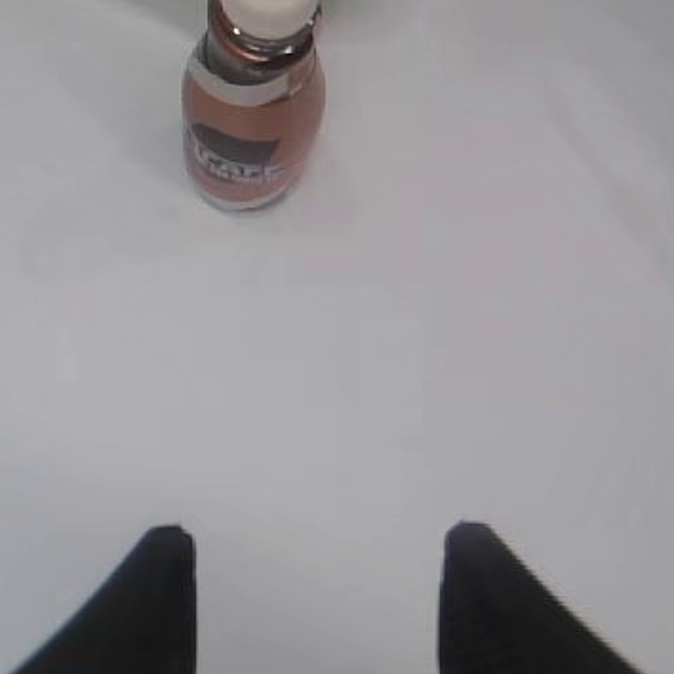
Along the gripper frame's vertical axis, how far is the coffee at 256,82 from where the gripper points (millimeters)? 42mm up
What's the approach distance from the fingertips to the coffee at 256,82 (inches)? about 9.2in
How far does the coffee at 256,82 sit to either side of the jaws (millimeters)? 20mm to the left
